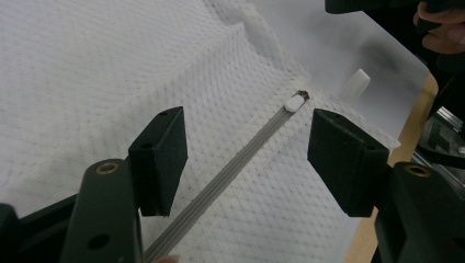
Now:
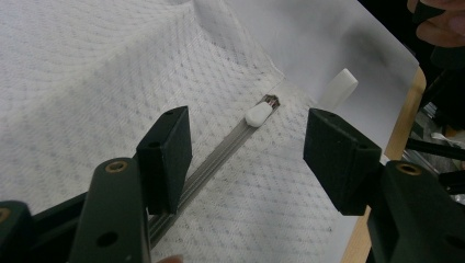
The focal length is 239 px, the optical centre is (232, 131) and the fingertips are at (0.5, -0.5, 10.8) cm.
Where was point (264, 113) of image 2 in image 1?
[298, 102]
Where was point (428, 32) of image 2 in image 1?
[432, 42]
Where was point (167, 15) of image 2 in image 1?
[224, 33]
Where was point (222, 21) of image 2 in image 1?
[264, 36]
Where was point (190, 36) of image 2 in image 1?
[241, 48]
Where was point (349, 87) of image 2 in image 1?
[363, 82]
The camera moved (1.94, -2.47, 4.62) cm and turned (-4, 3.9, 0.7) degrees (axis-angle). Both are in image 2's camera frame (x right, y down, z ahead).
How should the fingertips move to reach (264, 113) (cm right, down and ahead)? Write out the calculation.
In image 1: (298, 102)
Lens distortion: small
With the camera's turn undone = (298, 102) rotated by (4, -3.9, -0.7) degrees = (281, 85)
Shift in y = 85 - 113 = -28 px
Pixels from centre = 85 - 131 = -46 px
Depth = (focal length * move down - pixels from centre * move ahead) / shift = (239 * (-2.47) - (-46) * 4.62) / (-28) = (-590.33 - (-212.52)) / (-28) = -377.81 / (-28) = 13.5 cm
Right of the camera = (x - centre x) * depth / focal length = (264 - 232) * 13.5 / 239 = 1.8 cm
Down from the camera = (y - centre y) * depth / focal length = (113 - 131) * 13.5 / 239 = -1.0 cm
From the fingertips = (right, down, depth) - fingertips = (1.8, -1.0, 13.5) - (0.5, -0.5, 10.8) = (1.3, -0.5, 2.7) cm
Between the fingers? no
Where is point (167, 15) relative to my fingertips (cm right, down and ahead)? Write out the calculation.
In image 1: (224, 33)
Lens distortion: small
With the camera's turn undone = (224, 33) rotated by (4, -3.9, -0.7) degrees = (206, 13)
Shift in x = 206 - 167 = 39 px
Pixels from centre = 206 - 232 = -26 px
Depth = (focal length * move right - pixels from centre * move ahead) / shift = (239 * 1.94 - (-26) * 4.62) / 39 = (463.66 - (-120.12)) / 39 = 583.78 / 39 = 15.0 cm
Right of the camera = (x - centre x) * depth / focal length = (167 - 232) * 15.0 / 239 = -4.1 cm
Down from the camera = (y - centre y) * depth / focal length = (15 - 131) * 15.0 / 239 = -7.3 cm
From the fingertips = (right, down, depth) - fingertips = (-4.1, -7.3, 15.0) - (0.5, -0.5, 10.8) = (-4.6, -6.8, 4.2) cm
Between the fingers? no
